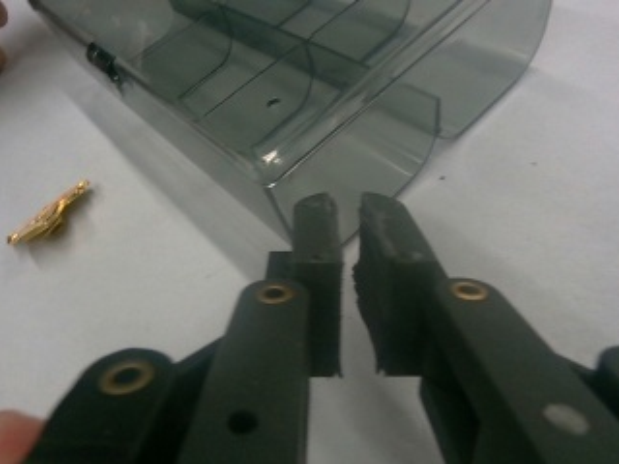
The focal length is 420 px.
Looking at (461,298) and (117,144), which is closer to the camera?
(461,298)

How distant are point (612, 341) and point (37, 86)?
29.5 centimetres

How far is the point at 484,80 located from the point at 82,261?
0.160 metres

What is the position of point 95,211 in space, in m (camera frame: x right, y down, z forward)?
(-0.087, -0.008, 0.172)

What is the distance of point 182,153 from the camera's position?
17.7 centimetres

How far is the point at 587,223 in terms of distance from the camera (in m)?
0.119

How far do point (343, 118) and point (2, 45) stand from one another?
30.7 cm

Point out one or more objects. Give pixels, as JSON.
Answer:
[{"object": "box", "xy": [360, 145]}]

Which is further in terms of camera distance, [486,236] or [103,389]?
[486,236]

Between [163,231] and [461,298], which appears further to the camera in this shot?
[163,231]

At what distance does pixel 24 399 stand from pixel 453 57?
6.53 inches

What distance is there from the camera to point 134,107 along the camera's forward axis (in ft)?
0.636

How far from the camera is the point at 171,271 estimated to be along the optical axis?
0.480 ft

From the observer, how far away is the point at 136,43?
0.235 meters

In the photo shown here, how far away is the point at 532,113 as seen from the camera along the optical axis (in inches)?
5.74

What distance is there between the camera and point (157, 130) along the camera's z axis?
18.8 centimetres

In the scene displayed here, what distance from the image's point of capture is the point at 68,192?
173mm

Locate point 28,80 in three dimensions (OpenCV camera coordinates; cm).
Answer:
(-16.9, -9.1, 25.2)
